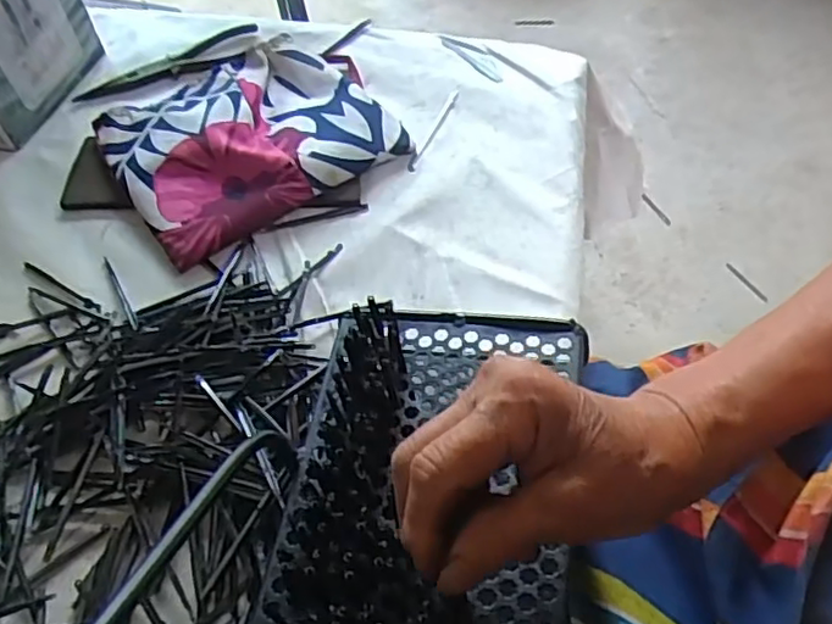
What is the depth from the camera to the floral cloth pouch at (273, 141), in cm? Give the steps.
Edges: (133, 205), (362, 86)
Actual size across the line of sight ≈ 22.8 cm
Apparent size = √((362 - 133)² + (205 - 86)²) = 258 px
Focal length ≈ 750 px
Depth = focal length · actual size / apparent size = 750 · 22.8 / 258 = 66.3 cm
